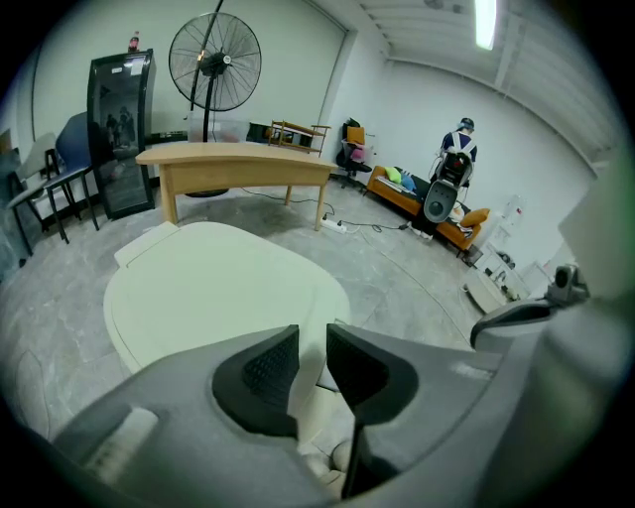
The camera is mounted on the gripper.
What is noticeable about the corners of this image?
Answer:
The corners are dark, as in a circular fisheye view.
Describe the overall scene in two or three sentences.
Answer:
A wide-angle view shows a room with white walls and a grey floor, seen from behind a gripper with black fingertips. A curved wooden desk, chairs and a dark glass-fronted cabinet are on the left, and a pale rounded surface is in the foreground. On the right, a person wearing a cap and white straps stands near an orange sofa with items piled on it.
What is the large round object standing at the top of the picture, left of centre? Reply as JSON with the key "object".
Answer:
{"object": "fan"}
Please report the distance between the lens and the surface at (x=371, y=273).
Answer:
0.87 m
